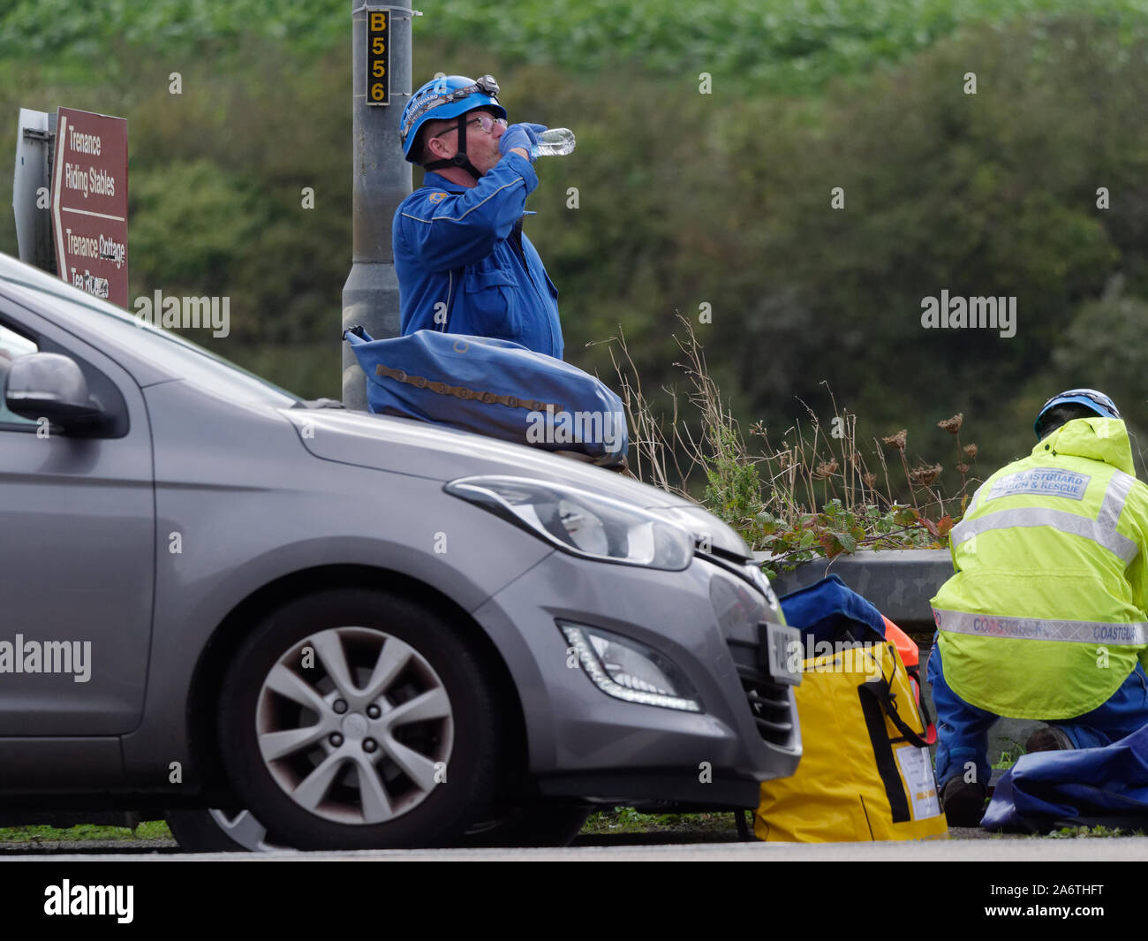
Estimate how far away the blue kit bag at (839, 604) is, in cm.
1119.5
